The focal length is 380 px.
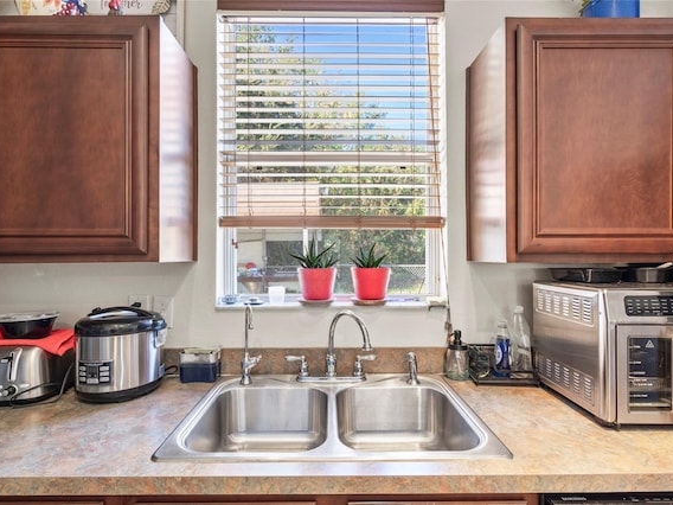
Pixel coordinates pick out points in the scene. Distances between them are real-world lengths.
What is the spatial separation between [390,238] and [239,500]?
1162 mm

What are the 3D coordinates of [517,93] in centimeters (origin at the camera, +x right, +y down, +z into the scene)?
(59, -52, 122)

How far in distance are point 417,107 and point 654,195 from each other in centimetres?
94

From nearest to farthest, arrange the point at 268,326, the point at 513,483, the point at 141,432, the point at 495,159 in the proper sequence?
the point at 513,483 < the point at 141,432 < the point at 495,159 < the point at 268,326

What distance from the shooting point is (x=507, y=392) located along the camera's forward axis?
1361 millimetres

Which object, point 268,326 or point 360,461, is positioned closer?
point 360,461

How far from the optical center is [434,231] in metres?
1.71

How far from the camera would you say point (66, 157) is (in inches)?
48.0

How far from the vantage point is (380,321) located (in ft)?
5.21

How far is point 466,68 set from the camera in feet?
5.25

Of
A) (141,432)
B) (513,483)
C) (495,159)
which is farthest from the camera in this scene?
(495,159)

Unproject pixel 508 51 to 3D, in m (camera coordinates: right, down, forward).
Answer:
(0.56, -0.65, 1.22)

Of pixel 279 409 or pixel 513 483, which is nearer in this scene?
pixel 513 483

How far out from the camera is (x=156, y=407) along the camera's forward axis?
124 cm

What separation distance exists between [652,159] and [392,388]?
1171 mm

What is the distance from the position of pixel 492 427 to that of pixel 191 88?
1630 millimetres

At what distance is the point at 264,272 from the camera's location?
5.66 feet

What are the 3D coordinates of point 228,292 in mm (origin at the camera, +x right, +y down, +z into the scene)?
(-492, 180, 1708)

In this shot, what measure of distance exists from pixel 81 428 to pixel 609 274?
1.78 metres

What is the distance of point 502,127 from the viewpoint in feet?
4.08

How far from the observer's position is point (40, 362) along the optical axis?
4.23 feet

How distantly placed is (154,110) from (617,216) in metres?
1.55

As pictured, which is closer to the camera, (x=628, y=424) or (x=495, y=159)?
(x=628, y=424)
